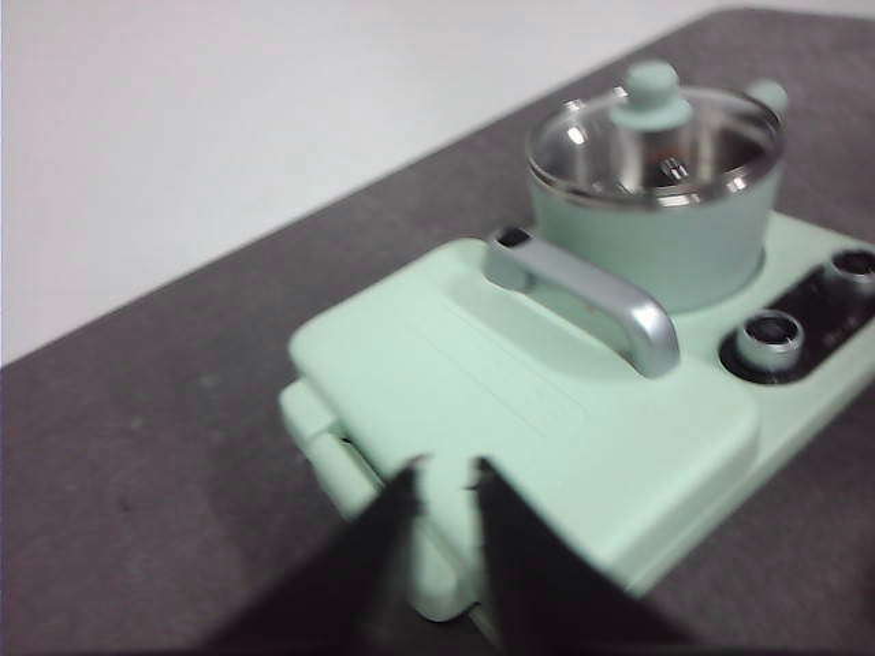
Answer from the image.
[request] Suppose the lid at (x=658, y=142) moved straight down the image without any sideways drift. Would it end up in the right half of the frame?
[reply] yes
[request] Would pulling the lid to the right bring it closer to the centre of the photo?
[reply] no
